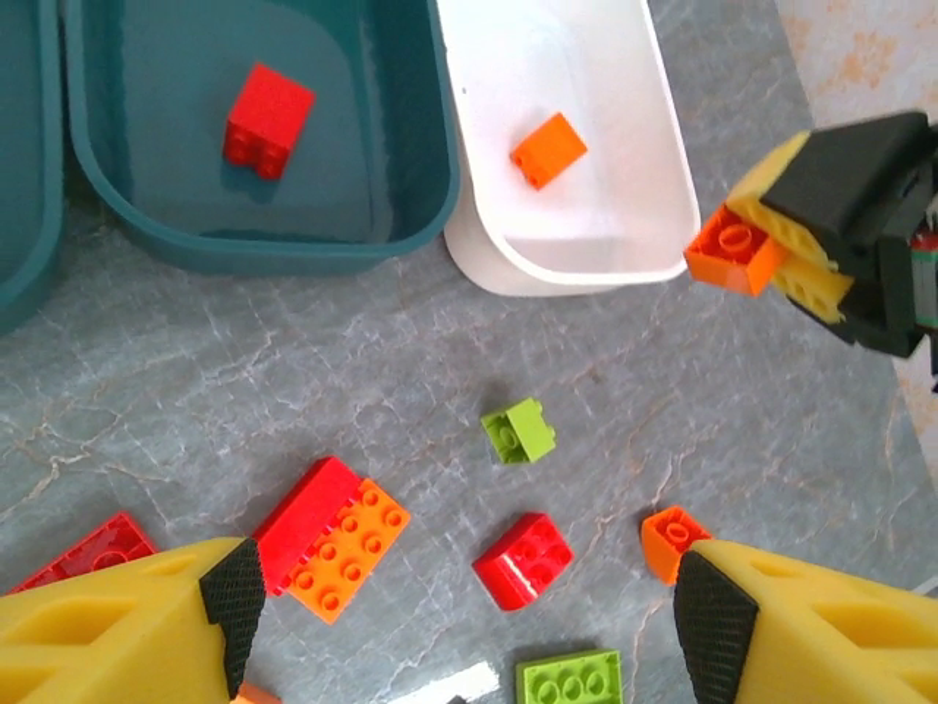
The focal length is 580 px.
From the viewpoint of someone facing the lens, which side is the red square brick @ <523, 559> on when compared to the long orange brick @ <349, 552>, left or right? Left
To shift a digital zoom from framing the long orange brick @ <349, 552> to framing the red square brick @ <523, 559>, which horizontal direction must the view pan in the image, right or left? Right
With y measured downward from the top of the image, whose center has the lower y number, the small lime brick @ <519, 431> or the long orange brick @ <349, 552>? The small lime brick
